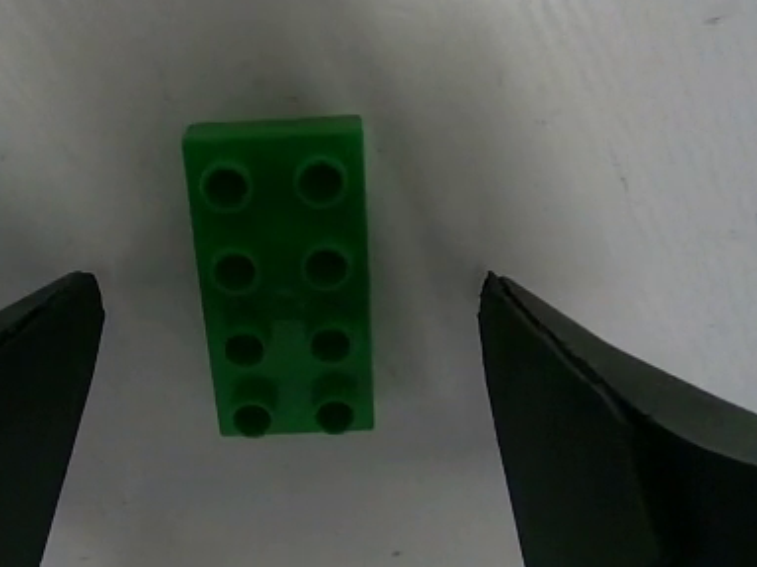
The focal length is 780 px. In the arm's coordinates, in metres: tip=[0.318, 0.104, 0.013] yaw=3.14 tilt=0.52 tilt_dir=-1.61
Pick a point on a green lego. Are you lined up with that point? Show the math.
Green lego: at (273, 184)
Where the gripper would land: (288, 291)
Error right in the image ≈ -0.002 m
Error up in the image ≈ 0.024 m
Image right, in the arm's axes = (cos(yaw), sin(yaw)) = (cos(3.14), sin(3.14)) = (-1.000, 0.002)
Image up, in the arm's axes = (-sin(yaw), cos(yaw)) = (-0.002, -1.000)
Move = error right * image right + error up * image up = -0.002 * (-1.000, 0.002) + 0.024 * (-0.002, -1.000) = (0.002, -0.024) m
New position = tip + move = (0.318, 0.104) + (0.002, -0.024) = (0.320, 0.080) m
Distance to move = sqrt(0.002^2 + (-0.024)^2) = 0.024 m
Lined up (within 0.02 m)? 0.024 >= 0.02, so no
